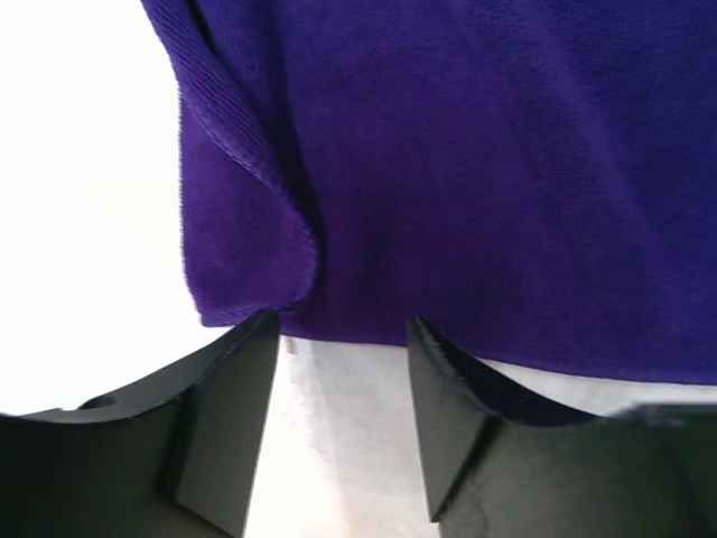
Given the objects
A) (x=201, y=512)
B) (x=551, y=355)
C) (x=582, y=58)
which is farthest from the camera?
(x=551, y=355)

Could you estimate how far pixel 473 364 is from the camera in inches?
3.90

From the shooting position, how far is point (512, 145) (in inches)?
4.83

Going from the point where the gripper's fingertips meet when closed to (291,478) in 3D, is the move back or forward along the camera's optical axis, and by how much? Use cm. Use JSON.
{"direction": "forward", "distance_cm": 5.1}

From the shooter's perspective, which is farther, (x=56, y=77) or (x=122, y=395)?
(x=56, y=77)

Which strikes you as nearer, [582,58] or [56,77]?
[582,58]

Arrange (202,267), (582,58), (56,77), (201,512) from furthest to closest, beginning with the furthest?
(56,77), (202,267), (582,58), (201,512)

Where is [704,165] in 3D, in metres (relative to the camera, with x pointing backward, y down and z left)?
(-0.110, -0.028, -0.088)

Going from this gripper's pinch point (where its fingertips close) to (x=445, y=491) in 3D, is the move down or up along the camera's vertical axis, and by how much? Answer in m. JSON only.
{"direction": "down", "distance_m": 0.025}

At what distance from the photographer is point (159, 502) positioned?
66mm

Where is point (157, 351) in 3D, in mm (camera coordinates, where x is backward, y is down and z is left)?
(-207, 37, 94)

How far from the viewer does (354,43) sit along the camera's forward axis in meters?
0.13

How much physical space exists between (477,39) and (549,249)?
0.06 metres

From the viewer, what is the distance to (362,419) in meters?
0.18

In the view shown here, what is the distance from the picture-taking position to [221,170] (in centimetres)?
14.2

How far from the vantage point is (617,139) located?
0.12 metres

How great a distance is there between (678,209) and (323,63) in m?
0.11

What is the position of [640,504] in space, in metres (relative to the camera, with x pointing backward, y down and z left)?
(-0.033, 0.017, -0.021)

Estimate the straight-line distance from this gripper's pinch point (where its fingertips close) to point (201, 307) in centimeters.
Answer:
5.6

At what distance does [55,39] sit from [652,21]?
0.686ft

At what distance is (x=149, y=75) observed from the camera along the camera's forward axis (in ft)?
0.54

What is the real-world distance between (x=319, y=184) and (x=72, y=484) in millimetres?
112

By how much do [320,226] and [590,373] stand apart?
97 millimetres

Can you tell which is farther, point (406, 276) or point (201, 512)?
point (406, 276)

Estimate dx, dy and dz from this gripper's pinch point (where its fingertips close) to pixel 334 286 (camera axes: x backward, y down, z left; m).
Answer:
(-0.001, -0.013, 0.002)

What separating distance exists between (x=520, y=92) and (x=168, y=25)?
0.320 feet

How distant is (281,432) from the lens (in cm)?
19.4
